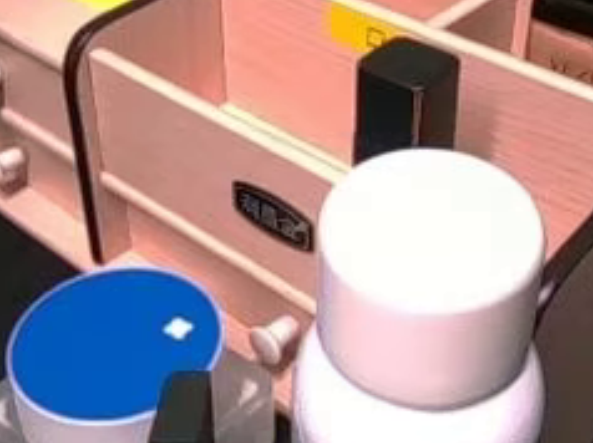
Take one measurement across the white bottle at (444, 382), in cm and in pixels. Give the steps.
True size ≈ 4.0 cm
Edges: (295, 380), (541, 384)
Size in the image = sqrt((541 - 295)^2 + (384 - 380)^2) = 246 px
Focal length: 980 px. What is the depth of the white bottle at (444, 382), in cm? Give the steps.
Distance from the camera = focal length * true size / size in the image = 980 * 4.0 / 246 = 15.9 cm
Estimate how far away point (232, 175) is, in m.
0.274
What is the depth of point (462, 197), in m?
0.154
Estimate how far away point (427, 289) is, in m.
0.140
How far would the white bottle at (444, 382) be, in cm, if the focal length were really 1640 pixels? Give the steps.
Distance from the camera = focal length * true size / size in the image = 1640 * 4.0 / 246 = 26.7 cm
